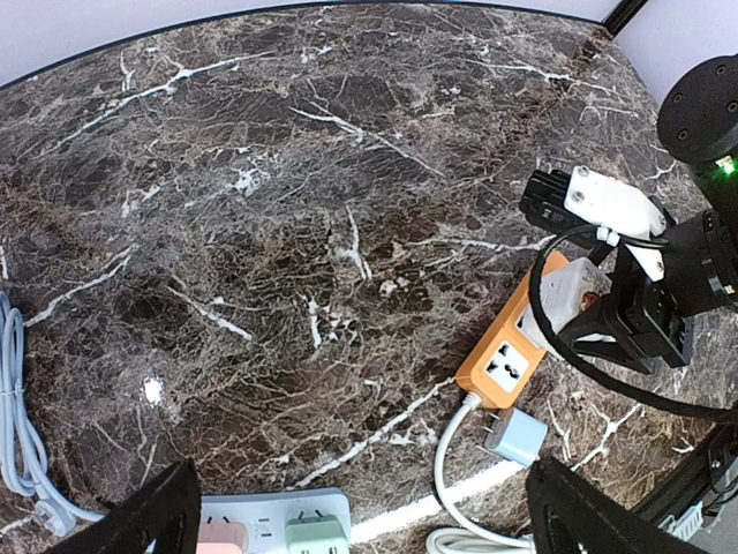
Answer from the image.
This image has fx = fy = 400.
How much more must the gripper move forward for its fingers to be level with the orange power strip? Answer: ~7.7 in
how much do we shift the wrist sideways to center the fingers on the plug near (516, 438) Answer: 5.1 in right
How far do the fingertips need to slide left or right to match up with the orange power strip? Answer: 4.6 in right
How far must the end effector move forward until its tips are level with the plug near (516, 438)? Answer: ~6.2 in
